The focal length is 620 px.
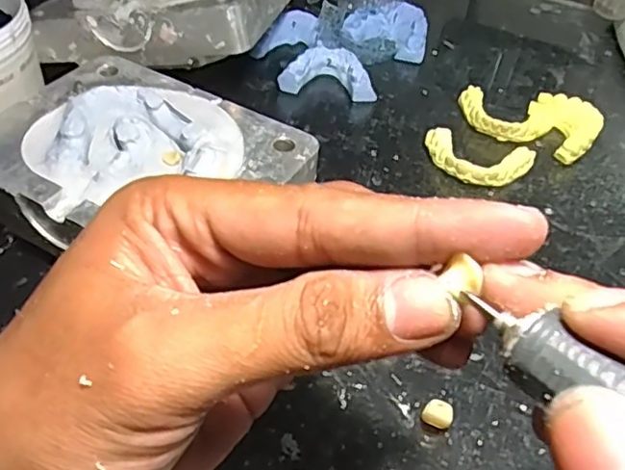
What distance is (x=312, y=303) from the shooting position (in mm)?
133

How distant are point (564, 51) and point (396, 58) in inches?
5.16

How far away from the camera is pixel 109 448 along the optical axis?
126 mm

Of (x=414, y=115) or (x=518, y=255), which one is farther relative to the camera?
(x=414, y=115)

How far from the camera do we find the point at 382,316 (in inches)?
5.23

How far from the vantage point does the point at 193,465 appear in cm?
17.4

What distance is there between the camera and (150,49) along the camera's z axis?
347mm

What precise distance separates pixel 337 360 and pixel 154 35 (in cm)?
26.6

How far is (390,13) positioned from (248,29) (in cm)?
15.3

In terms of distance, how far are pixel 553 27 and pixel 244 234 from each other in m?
0.43

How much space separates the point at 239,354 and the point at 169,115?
0.21 m

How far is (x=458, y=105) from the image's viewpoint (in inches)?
15.58

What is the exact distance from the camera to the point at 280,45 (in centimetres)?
43.3

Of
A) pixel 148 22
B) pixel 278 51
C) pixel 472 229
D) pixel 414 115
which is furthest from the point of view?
pixel 278 51

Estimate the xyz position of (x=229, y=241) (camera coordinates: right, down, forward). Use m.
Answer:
(-0.019, 0.001, 0.145)

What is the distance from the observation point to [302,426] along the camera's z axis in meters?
0.24

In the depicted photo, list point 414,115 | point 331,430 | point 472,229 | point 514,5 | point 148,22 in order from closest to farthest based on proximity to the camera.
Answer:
point 472,229 → point 331,430 → point 148,22 → point 414,115 → point 514,5

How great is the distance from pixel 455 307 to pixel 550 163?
26.5 centimetres

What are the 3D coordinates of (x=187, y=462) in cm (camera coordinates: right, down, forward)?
(-3.4, 6.3, 17.2)

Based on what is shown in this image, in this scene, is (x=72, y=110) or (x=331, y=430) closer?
(x=331, y=430)

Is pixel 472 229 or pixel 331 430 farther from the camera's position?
pixel 331 430

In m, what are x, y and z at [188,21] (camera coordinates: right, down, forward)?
(-0.066, -0.114, 0.333)

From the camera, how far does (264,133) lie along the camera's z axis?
0.30 m
